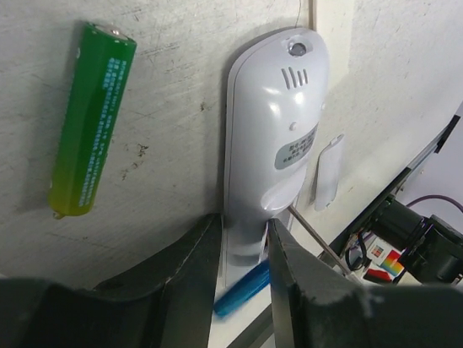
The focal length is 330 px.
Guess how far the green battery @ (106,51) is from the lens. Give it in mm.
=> 64 mm
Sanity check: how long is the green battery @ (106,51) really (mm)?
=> 44 mm
